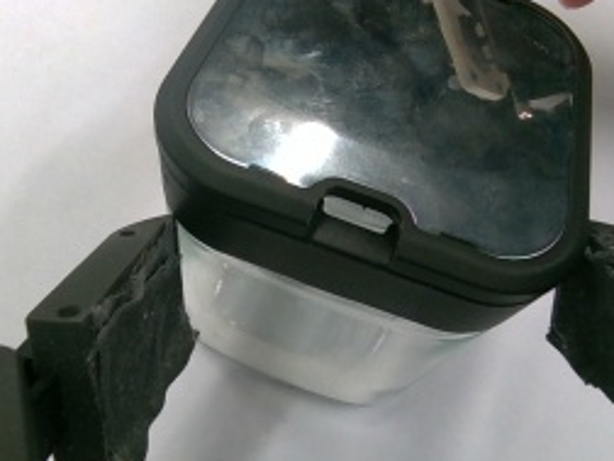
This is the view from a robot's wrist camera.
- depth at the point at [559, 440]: 15.6 cm
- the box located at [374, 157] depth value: 7.8 cm
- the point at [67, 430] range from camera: 6.7 cm
